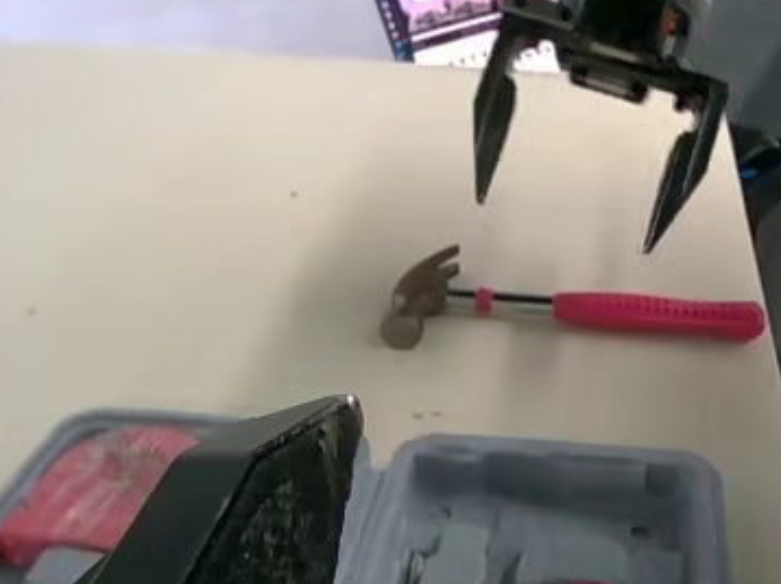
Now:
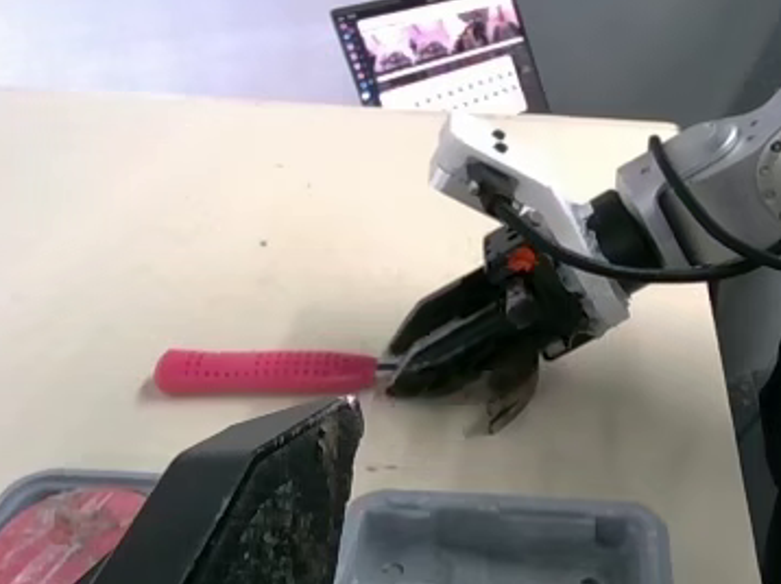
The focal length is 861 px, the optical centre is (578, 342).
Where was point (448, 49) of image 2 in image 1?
[482, 8]
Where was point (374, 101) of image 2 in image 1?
[408, 59]
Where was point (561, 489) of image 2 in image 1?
[609, 437]
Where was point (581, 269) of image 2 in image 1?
moved
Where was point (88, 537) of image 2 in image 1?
[138, 474]
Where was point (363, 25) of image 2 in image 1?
out of view
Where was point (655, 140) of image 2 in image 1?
moved
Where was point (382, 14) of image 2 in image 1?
out of view
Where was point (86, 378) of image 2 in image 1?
[130, 323]
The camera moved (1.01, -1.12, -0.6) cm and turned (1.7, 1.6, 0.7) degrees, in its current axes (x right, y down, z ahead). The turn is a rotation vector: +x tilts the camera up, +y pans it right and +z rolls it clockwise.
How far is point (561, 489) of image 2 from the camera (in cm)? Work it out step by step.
In image 1: (609, 437)
Lens distortion: small
With the camera's turn undone = (609, 437) rotated by (-1.7, -1.6, -0.7) degrees = (586, 463)
Shift in y = 463 - 489 = -26 px
Pixels from centre = 463 - 342 = 121 px
Depth = (focal length × move down - pixels from centre × move ahead) / shift = (861 × (-1.12) - 121 × (-0.6)) / (-26) = (-964.32 - (-72.6)) / (-26) = -891.72 / (-26) = 34.3 cm
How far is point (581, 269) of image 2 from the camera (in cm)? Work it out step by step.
In image 1: it moved, so can't triangulate
Estimated depth ≈ 34.9 cm
